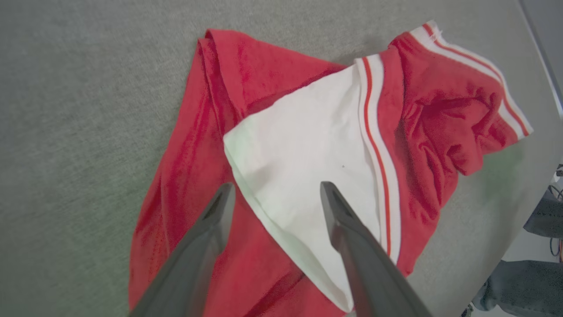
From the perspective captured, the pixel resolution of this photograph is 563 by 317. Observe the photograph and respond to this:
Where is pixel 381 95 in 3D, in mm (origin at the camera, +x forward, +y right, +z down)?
(182, 86, -47)

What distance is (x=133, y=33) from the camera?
6.52 inches

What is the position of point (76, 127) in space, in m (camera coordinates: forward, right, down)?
(0.143, -0.140, -0.017)

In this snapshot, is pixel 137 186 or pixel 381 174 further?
pixel 381 174

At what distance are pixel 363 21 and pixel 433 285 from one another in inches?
11.79

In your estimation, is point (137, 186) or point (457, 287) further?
point (457, 287)

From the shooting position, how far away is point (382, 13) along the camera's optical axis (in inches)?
9.77

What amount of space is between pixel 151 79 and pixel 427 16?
13.22 inches

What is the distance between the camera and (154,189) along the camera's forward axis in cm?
14.6

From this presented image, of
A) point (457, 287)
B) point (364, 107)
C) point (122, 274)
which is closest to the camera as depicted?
point (122, 274)

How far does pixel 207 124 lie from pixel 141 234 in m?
0.09

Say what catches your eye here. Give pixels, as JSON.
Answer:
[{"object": "garment", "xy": [307, 145]}]

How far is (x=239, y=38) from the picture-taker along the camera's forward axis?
17.4 centimetres

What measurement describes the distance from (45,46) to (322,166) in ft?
0.75

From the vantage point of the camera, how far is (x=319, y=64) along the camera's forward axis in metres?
0.20

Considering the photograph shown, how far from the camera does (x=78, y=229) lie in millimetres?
134

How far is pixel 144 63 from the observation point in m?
0.16

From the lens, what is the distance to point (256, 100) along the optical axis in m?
0.17
